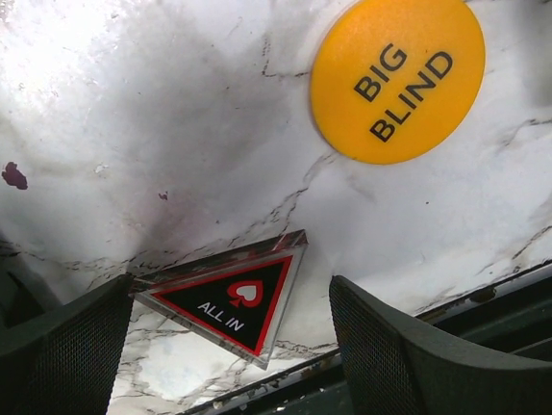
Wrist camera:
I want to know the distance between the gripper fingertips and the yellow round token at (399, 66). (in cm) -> 9.4cm
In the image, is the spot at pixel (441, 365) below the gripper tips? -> yes
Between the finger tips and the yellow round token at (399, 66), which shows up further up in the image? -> the yellow round token at (399, 66)
